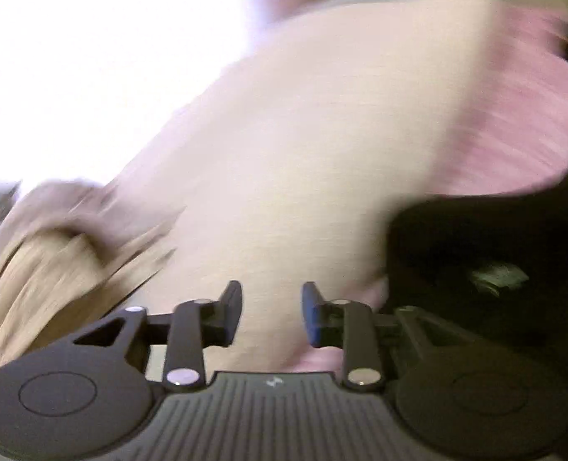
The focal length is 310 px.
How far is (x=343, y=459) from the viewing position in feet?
0.13

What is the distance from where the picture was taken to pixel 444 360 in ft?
0.21

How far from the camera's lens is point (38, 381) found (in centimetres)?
4.7

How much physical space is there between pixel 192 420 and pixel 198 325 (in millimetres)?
40

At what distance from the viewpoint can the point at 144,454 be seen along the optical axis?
38 millimetres

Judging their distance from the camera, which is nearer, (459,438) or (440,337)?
(459,438)

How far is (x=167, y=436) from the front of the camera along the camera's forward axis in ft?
0.14

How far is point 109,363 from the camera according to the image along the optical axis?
61 mm

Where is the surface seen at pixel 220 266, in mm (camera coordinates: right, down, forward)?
(-69, 39, 333)

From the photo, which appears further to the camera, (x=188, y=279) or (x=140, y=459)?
(x=188, y=279)

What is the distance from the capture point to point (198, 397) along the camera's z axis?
0.184 feet

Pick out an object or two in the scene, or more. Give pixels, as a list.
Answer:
- black garment (500, 263)
- beige crumpled cloth (39, 263)
- pale pink pillow (301, 164)

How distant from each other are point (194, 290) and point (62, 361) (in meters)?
0.27

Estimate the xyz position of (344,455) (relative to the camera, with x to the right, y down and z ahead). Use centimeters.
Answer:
(1.1, 3.9, 4.2)

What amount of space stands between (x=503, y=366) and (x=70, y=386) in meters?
0.10

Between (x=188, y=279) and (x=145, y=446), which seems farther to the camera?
(x=188, y=279)

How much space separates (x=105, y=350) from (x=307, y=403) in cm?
5.2

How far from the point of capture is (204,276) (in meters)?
0.33
